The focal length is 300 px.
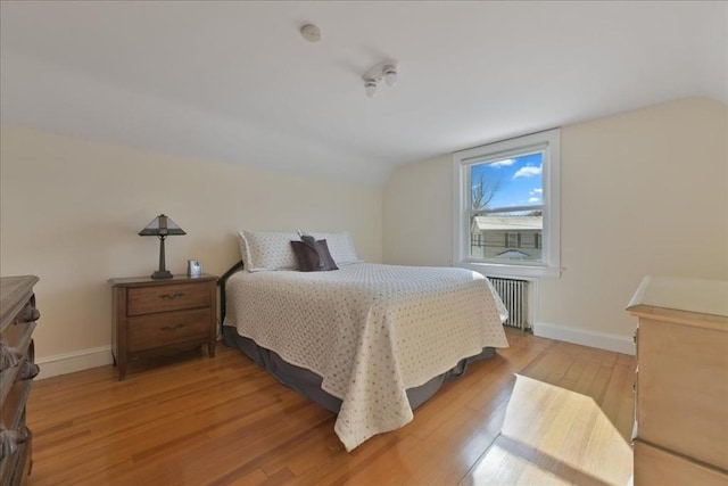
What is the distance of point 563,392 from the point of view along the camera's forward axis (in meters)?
1.91

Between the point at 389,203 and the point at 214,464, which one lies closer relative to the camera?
the point at 214,464

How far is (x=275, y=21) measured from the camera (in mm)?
1454

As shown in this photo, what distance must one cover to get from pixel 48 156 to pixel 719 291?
3.78 metres

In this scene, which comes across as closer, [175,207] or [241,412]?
[241,412]

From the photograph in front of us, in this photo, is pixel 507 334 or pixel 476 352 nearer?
pixel 476 352

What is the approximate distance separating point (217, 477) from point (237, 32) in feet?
6.82

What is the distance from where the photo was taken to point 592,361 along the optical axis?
93.3 inches

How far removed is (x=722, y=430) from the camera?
72 cm

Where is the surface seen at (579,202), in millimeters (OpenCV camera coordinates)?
(2009, -382, 2775)

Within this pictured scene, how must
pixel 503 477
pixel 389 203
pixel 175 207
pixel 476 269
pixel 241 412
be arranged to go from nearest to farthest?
1. pixel 503 477
2. pixel 241 412
3. pixel 175 207
4. pixel 476 269
5. pixel 389 203

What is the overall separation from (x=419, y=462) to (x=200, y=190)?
9.17 feet

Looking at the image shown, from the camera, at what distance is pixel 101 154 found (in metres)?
2.36

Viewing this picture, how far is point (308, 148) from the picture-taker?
325cm

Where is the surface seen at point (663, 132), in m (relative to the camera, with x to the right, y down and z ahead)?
(2.39, -0.88, 2.38)

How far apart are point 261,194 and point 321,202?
79 centimetres

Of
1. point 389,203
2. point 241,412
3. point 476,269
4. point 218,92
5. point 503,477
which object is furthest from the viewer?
point 389,203

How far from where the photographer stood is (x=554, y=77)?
1974mm

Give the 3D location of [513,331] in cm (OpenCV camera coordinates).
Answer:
(158, 94, 315)

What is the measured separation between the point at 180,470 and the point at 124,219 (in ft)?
6.71

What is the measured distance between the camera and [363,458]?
1.35 metres

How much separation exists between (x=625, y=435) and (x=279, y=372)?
201 centimetres

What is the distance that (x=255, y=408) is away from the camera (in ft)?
5.80
